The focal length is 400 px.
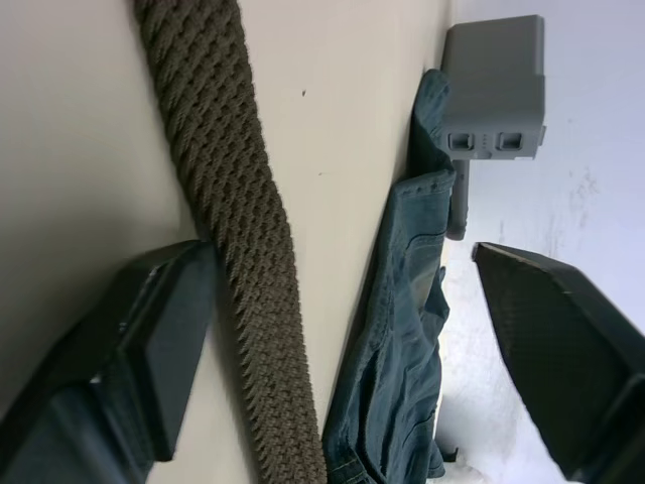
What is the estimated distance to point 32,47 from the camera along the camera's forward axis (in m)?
0.058

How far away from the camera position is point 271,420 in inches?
4.93

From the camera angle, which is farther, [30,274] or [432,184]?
[432,184]

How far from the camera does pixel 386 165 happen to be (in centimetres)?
24.0

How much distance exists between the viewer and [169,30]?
73mm

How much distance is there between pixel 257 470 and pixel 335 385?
8.2 centimetres

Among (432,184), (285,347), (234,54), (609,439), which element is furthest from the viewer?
(432,184)

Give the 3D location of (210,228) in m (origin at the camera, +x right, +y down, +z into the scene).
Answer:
(-0.025, -0.003, 0.090)

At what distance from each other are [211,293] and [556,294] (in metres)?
0.067

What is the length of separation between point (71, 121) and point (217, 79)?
2.9 cm

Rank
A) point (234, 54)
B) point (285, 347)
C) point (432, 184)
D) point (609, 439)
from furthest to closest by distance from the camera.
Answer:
point (432, 184) → point (285, 347) → point (234, 54) → point (609, 439)

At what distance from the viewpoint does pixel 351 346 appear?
23.1 cm

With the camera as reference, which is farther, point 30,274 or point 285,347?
point 285,347

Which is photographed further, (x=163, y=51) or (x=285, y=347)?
(x=285, y=347)

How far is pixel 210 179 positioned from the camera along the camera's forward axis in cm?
8.6

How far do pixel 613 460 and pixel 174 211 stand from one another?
0.295 feet

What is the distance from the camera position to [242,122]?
0.087m

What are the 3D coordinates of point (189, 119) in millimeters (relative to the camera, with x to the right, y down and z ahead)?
(-26, -24, 80)

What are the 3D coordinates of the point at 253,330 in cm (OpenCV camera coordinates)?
(-1.7, 2.4, 10.5)

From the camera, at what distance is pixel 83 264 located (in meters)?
0.070

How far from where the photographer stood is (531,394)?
7.6 centimetres

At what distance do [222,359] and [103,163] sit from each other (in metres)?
0.059
